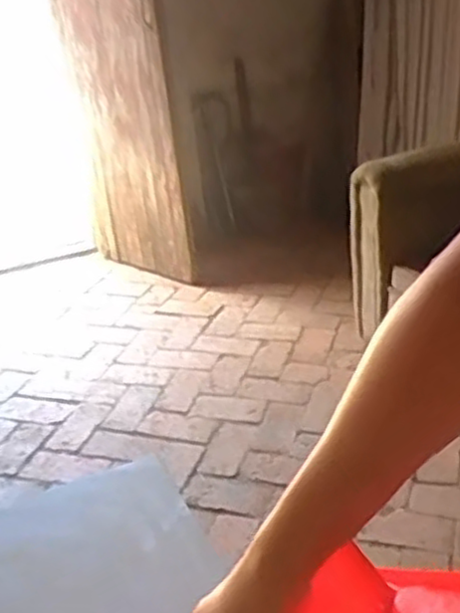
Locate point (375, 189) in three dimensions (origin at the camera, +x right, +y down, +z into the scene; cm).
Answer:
(44.0, -33.7, 220.9)

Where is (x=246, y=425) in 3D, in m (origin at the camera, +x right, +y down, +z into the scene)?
(0.054, 0.367, 2.209)

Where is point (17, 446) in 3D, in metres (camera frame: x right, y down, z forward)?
(-0.630, 0.433, 2.272)

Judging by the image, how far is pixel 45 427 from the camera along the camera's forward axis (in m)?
2.344

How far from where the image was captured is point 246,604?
409 mm

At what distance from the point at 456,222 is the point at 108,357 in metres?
1.260

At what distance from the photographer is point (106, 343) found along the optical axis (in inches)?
106.21

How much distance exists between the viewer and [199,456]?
6.851 feet

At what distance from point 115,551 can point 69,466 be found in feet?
3.832

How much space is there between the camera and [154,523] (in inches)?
41.16

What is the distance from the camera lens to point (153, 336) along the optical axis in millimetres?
2755

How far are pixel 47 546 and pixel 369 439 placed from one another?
0.761 metres

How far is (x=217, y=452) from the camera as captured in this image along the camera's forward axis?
209.1 centimetres

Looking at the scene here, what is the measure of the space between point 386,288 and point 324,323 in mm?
501

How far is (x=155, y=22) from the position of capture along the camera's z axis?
2.822 meters

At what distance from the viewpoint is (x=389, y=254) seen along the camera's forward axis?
221.7 centimetres

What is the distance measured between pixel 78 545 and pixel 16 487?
1129mm
